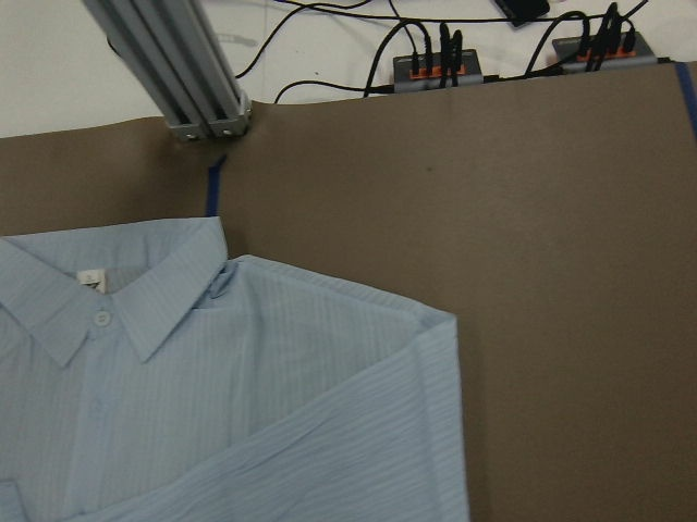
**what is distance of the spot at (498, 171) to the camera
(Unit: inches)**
16.2 inches.

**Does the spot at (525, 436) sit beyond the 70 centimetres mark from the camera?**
Nope.

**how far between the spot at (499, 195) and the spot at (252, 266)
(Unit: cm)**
20.7 centimetres.

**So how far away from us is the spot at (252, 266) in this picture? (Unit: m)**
0.406 metres.

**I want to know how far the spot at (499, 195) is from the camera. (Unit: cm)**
40.3 centimetres.

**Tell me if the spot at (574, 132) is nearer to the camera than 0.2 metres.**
Nope.

